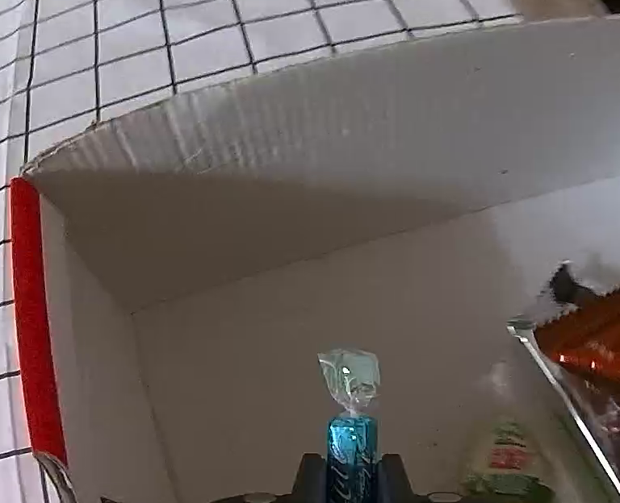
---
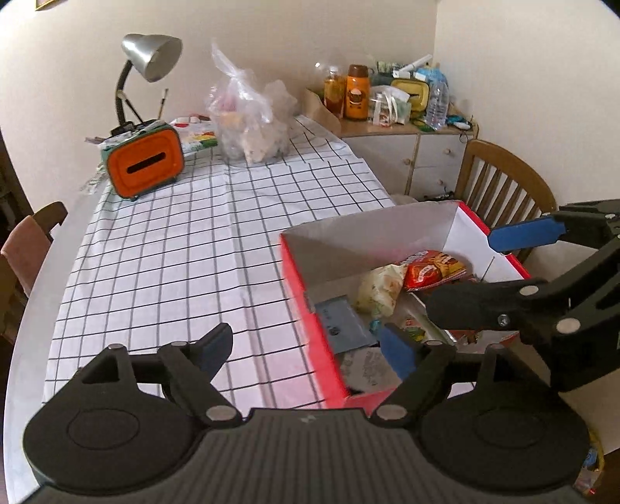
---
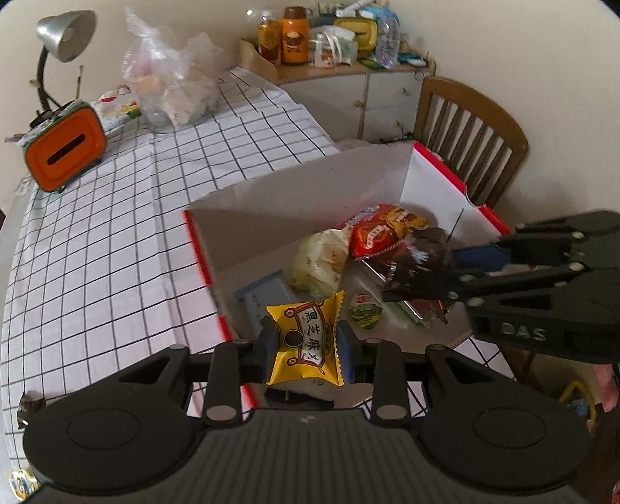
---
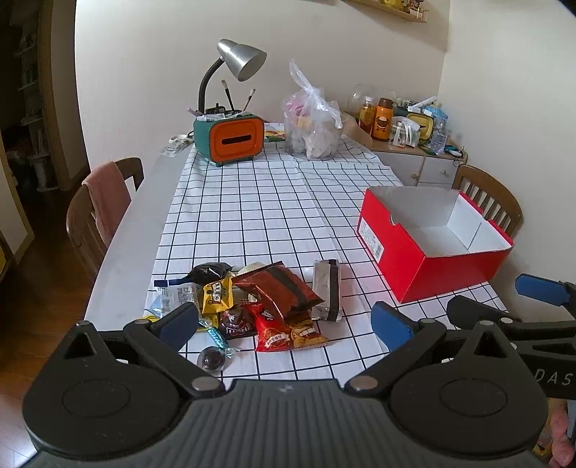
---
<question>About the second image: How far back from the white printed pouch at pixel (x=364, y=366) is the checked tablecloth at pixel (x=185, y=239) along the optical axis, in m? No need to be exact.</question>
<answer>The checked tablecloth at pixel (x=185, y=239) is 0.19 meters farther back.</answer>
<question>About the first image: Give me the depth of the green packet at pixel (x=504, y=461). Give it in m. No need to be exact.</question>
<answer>I'd say 0.21 meters.</answer>
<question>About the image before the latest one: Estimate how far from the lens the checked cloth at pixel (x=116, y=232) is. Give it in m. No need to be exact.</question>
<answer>Approximately 0.39 meters.</answer>
